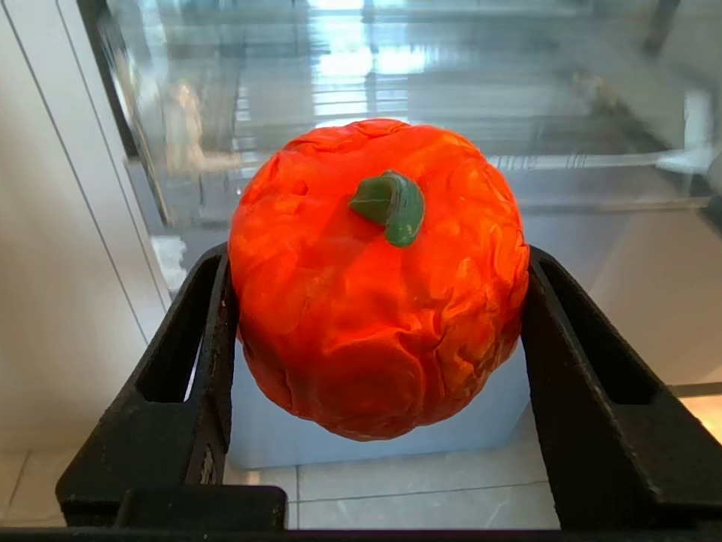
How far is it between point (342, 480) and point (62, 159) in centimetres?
84.0

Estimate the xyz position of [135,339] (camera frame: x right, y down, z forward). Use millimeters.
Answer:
(-396, 119, 828)

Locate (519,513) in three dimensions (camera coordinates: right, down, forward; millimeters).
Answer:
(336, 518, 1048)

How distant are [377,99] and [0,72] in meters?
0.420

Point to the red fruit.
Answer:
(378, 278)

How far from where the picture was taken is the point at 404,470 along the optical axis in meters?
1.097

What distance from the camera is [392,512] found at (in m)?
1.031

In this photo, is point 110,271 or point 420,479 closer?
point 110,271

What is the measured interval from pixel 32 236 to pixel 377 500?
83.3cm

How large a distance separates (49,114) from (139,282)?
281 millimetres

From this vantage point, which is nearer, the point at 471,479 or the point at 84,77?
the point at 84,77

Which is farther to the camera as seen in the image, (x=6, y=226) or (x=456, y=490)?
(x=456, y=490)

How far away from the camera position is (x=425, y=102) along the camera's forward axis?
0.588m

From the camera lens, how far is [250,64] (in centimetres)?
56.4

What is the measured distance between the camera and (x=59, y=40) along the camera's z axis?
49.7 cm

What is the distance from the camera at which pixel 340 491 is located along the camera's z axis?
3.460 feet

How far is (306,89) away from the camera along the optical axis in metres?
0.565

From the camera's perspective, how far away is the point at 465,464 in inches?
43.98
